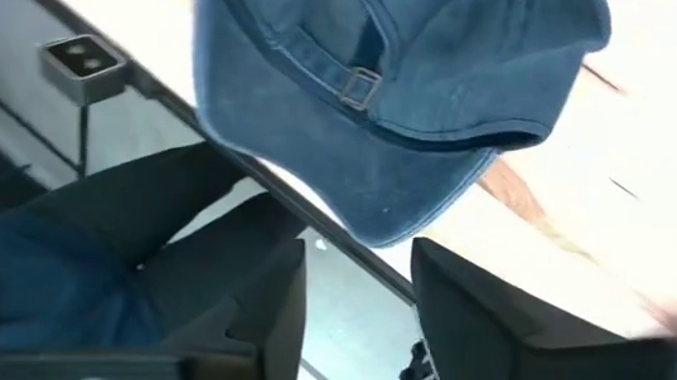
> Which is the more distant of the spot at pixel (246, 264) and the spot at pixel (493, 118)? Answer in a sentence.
Of the spot at pixel (246, 264) and the spot at pixel (493, 118), the more remote from the camera is the spot at pixel (246, 264).
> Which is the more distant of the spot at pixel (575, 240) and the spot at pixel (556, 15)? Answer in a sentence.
Of the spot at pixel (575, 240) and the spot at pixel (556, 15), the more remote from the camera is the spot at pixel (575, 240).
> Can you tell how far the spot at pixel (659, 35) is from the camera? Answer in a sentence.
From the viewpoint of this photo, the spot at pixel (659, 35) is 7.0in away.
